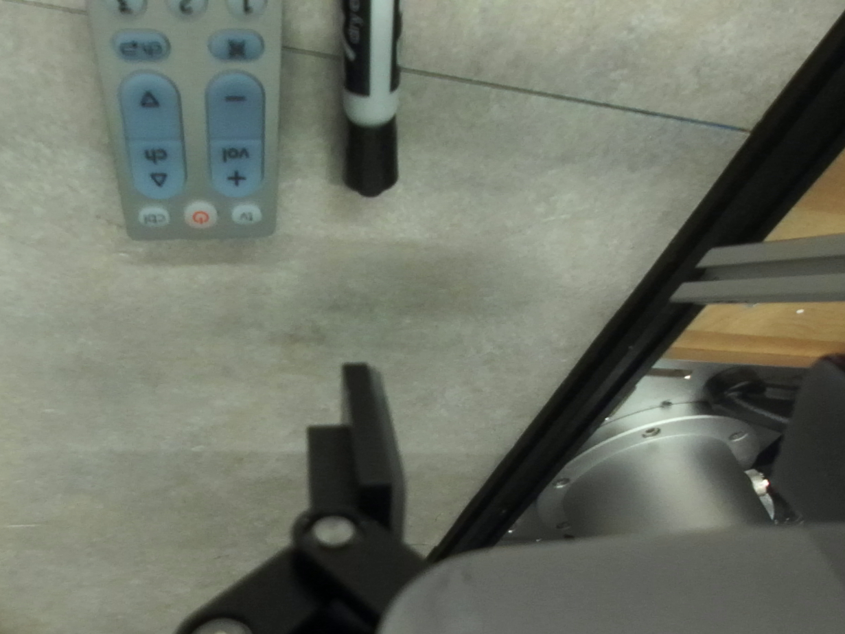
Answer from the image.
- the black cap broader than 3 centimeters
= No
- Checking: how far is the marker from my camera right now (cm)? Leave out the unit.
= 20.3
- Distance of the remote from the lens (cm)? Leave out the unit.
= 18.6
